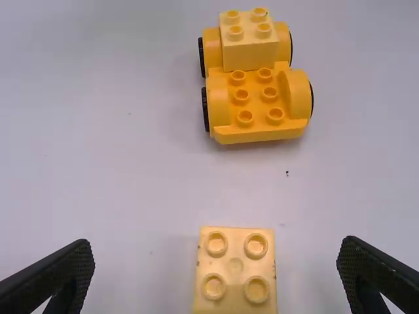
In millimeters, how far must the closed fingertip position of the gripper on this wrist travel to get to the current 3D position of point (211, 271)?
11

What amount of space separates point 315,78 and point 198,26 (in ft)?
0.359

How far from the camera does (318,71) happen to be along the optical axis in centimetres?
18.5

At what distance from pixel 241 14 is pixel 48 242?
17.0 cm

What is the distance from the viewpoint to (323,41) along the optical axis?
7.95 inches

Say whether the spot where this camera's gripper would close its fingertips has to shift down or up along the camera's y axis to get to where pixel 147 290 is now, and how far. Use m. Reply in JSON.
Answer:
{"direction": "down", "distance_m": 0.025}

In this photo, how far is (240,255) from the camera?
10.3 centimetres

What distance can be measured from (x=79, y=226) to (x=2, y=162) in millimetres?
73

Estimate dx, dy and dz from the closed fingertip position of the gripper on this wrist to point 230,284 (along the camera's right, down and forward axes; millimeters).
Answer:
(6, 14, 3)

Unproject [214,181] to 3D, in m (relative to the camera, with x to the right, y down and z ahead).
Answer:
(-0.001, 0.013, 0.143)

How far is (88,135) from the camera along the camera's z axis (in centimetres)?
16.4

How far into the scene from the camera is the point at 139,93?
0.180 metres

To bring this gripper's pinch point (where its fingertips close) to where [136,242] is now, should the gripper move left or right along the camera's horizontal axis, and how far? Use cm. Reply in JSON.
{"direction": "left", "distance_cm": 4.0}

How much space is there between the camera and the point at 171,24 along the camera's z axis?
22.2 centimetres

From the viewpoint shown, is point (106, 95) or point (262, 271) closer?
point (262, 271)

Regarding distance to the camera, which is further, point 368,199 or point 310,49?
point 310,49

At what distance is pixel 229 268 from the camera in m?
0.101

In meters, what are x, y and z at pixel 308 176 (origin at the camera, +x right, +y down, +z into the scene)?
(0.052, 0.009, 0.142)

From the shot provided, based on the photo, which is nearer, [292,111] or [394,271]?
[394,271]

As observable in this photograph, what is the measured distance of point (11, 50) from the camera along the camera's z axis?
0.215 m

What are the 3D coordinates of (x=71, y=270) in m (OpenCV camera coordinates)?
(-0.046, 0.036, 0.081)

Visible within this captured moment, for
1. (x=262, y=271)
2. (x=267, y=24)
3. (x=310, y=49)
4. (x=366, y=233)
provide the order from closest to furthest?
(x=262, y=271)
(x=366, y=233)
(x=267, y=24)
(x=310, y=49)

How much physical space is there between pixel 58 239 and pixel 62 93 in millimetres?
109

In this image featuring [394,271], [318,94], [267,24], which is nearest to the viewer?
[394,271]

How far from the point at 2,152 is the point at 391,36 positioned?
0.293 m

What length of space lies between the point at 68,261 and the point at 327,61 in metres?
0.200

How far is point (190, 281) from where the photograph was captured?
0.117 metres
